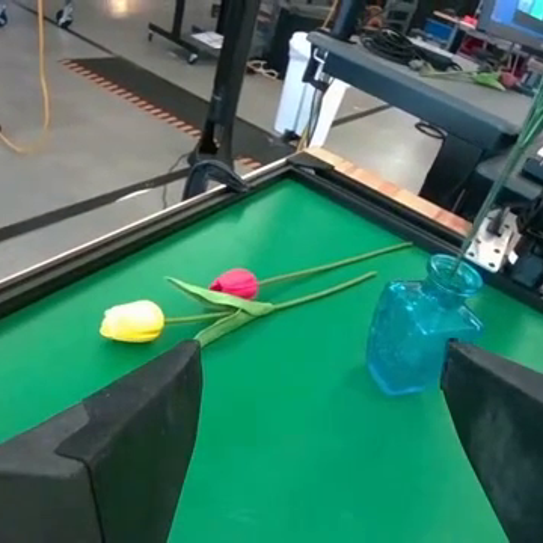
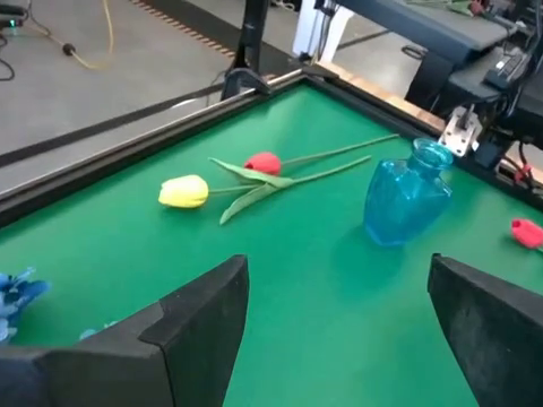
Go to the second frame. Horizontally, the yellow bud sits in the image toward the left.
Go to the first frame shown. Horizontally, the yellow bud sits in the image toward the left.
